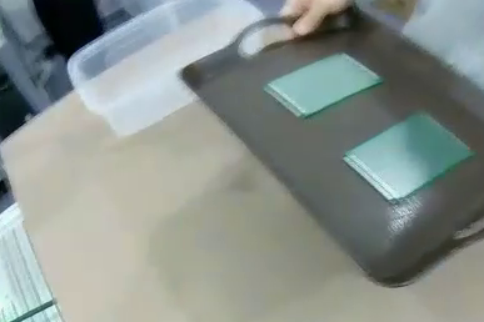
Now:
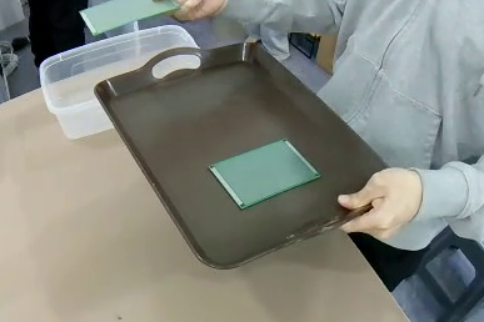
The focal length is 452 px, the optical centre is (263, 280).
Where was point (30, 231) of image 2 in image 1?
[100, 252]
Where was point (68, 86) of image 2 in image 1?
[106, 80]
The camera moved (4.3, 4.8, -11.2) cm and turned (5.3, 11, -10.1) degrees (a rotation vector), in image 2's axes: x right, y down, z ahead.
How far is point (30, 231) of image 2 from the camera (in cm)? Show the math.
Match in image 1: (100, 252)
Lens distortion: too large to triangulate
Depth by eye ≈ 71.9 cm
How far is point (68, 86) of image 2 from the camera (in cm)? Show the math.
Match in image 1: (106, 80)
Lens distortion: too large to triangulate
Depth by eye ≈ 87.3 cm
